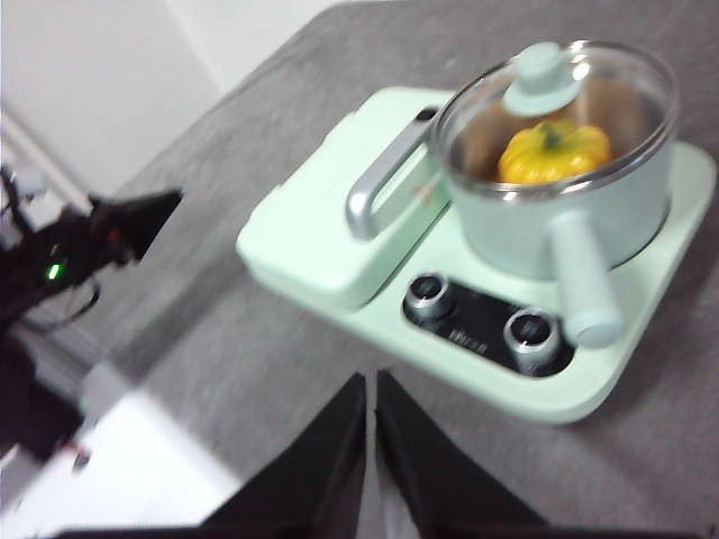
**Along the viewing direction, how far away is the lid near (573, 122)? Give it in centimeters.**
Roughly 38.5 cm.

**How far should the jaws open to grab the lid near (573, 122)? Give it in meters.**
My estimate is 0.098 m.

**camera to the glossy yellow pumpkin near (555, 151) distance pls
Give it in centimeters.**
The depth is 37.5 cm.

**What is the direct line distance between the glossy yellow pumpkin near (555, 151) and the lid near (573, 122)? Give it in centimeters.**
Roughly 3.0 cm in a straight line.

